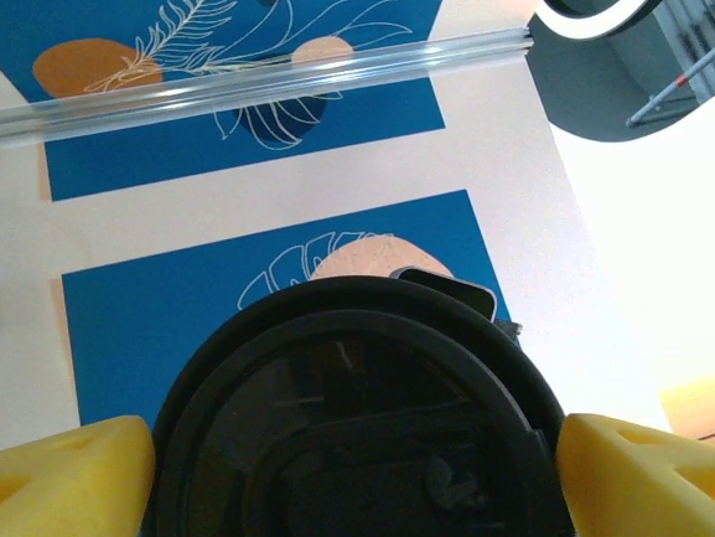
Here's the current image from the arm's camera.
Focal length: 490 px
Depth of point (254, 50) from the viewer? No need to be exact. I'd say 28 in.
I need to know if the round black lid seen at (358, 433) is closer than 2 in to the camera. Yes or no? no
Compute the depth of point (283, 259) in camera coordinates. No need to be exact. Estimated at 28 in.
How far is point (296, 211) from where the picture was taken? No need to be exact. Close to 29 in.
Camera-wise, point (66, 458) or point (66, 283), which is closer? I'd say point (66, 458).
